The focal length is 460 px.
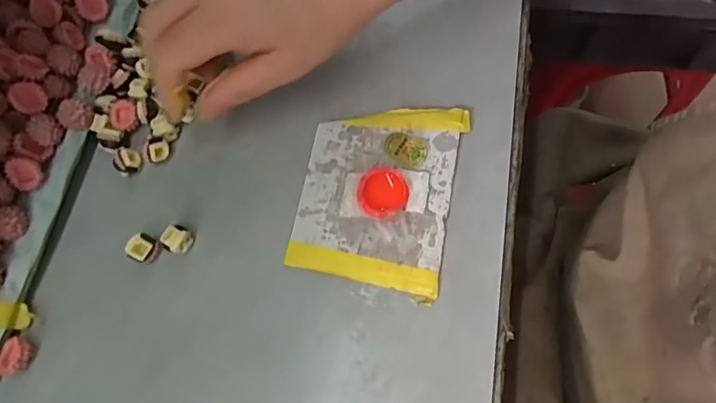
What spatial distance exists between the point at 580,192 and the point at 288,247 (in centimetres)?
26.5

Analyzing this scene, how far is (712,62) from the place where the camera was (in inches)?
21.90

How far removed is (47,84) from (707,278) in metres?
0.388

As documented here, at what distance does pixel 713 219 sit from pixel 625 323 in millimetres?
93

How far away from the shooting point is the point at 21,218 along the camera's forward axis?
0.932ft

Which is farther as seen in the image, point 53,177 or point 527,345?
point 527,345

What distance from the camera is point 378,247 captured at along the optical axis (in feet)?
0.866

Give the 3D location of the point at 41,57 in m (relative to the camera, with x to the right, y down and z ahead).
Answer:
(-0.201, -0.092, 0.298)

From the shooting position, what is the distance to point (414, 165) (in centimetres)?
27.4

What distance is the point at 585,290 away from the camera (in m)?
0.293

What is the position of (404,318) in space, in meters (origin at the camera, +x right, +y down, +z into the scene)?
(0.026, 0.065, 0.255)

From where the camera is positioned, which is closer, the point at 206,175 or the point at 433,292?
the point at 433,292

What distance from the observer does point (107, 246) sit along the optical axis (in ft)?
0.972

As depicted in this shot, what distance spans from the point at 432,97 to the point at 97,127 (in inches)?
8.53

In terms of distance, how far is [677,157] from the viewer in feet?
0.764

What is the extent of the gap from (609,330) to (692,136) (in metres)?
0.124

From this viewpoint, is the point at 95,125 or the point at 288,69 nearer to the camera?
the point at 288,69

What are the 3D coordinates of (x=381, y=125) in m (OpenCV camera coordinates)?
(0.015, -0.048, 0.284)

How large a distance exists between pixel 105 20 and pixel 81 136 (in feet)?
0.282

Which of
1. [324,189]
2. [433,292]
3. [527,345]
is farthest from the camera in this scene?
[527,345]

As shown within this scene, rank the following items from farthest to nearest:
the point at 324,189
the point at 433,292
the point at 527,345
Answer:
the point at 527,345
the point at 324,189
the point at 433,292

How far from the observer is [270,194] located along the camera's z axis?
28.3 cm

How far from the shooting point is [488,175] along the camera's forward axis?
270 millimetres
